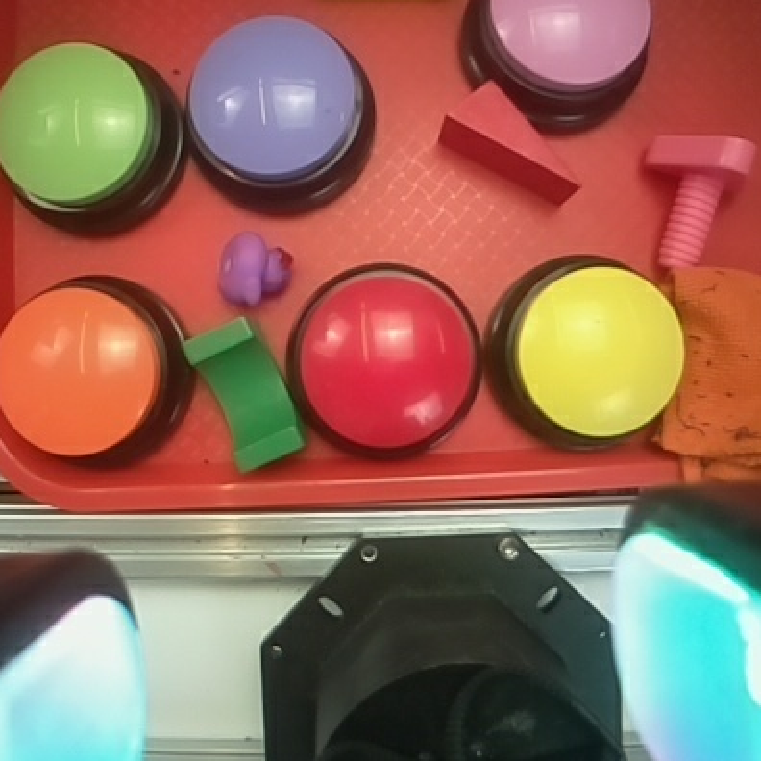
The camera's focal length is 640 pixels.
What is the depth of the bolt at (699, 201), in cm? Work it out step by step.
True size ≈ 5.9 cm
Endpoints: (699, 137), (699, 260)
Apparent size = 260 - 137 = 123 px
Depth = focal length * true size / apparent size = 640 * 5.9 / 123 = 30.7 cm
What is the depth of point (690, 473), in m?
0.295
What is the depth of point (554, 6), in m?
0.277
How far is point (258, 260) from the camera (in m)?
0.299
